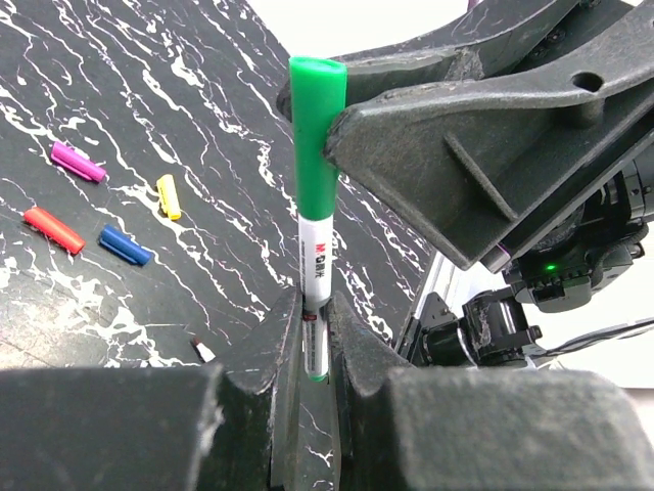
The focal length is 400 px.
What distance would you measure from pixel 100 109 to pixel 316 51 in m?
0.421

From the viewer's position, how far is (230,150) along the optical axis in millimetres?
454

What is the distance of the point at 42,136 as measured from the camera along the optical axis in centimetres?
31.7

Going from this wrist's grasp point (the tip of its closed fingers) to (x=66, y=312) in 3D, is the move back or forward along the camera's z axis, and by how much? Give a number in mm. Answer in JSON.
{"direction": "forward", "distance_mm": 126}

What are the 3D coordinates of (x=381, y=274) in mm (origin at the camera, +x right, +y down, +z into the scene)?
(84, 36, 545)

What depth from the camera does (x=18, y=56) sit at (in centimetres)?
33.3

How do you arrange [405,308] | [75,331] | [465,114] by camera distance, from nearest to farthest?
[465,114]
[75,331]
[405,308]

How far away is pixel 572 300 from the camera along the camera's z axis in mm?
253

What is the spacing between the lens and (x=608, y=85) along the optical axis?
11.0 centimetres

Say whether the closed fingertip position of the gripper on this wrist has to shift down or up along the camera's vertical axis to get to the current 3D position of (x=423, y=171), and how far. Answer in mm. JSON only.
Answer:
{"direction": "up", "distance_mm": 40}

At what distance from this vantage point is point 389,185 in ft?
0.346

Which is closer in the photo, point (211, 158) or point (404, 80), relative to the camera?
point (404, 80)

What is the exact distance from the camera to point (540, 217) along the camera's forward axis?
0.146m

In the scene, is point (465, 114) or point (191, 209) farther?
point (191, 209)

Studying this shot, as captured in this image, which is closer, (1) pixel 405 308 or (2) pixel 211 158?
(2) pixel 211 158

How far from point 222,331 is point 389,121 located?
0.297m

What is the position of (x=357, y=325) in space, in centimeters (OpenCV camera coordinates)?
(1.0, 2.1, 10.8)

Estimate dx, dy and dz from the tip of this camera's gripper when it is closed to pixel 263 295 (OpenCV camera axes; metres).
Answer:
(-0.054, 0.028, 0.248)

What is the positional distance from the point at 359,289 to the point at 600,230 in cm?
29.4

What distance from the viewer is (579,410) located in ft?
0.105

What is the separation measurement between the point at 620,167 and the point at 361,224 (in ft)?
1.406

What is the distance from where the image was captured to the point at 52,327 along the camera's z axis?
26.6cm

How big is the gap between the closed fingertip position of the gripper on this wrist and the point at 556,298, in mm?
186

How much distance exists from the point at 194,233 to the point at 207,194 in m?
0.051

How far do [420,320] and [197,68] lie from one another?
1.422 ft

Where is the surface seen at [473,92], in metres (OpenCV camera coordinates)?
(0.038, -0.038, 0.098)

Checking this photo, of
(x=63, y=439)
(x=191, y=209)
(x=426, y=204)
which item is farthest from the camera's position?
(x=191, y=209)
